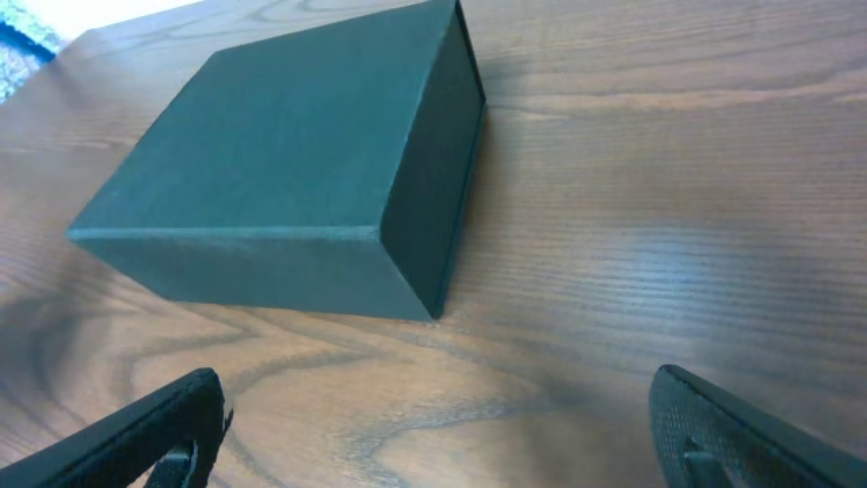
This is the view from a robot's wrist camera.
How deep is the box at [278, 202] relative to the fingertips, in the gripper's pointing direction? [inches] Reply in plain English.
Moving straight along its axis, the tool tip reaches the level of the box at [278, 202] after 4.7 inches.
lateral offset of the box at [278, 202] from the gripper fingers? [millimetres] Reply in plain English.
The side-to-side move that centers the gripper on the box at [278, 202] is 70 millimetres left.
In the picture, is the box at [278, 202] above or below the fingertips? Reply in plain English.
The box at [278, 202] appears above the fingertips in the picture.
